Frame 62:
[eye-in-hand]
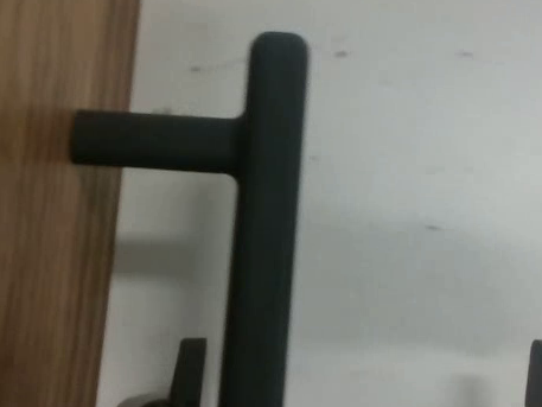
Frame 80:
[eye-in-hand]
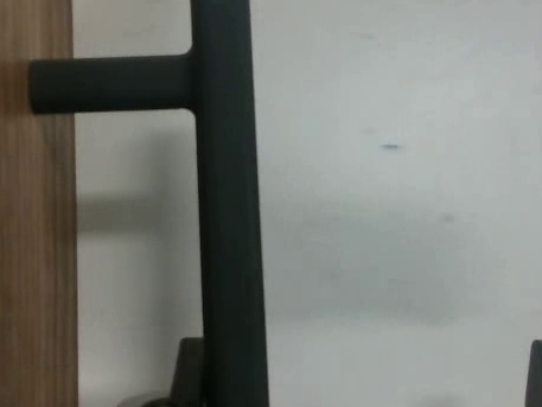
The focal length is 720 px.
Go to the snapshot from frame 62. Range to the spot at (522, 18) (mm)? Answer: 257
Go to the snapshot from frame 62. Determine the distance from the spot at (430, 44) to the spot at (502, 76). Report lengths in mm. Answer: 27
